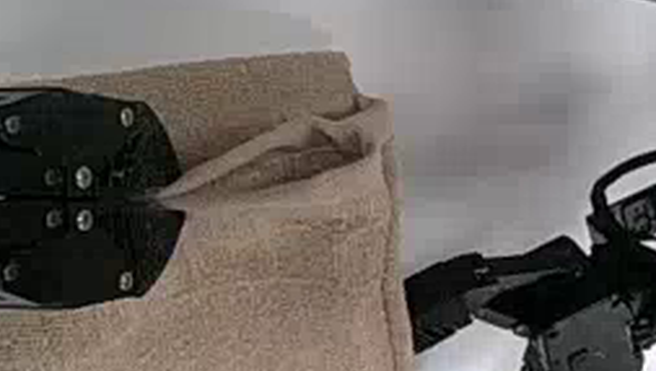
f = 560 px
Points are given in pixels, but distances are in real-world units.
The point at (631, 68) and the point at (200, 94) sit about 12 inches from each other.
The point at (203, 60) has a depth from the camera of 11 inches.
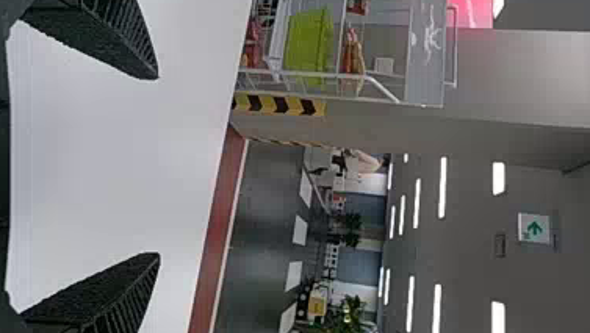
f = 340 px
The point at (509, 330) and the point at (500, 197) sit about 55 inches from each other.
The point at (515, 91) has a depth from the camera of 83 inches.
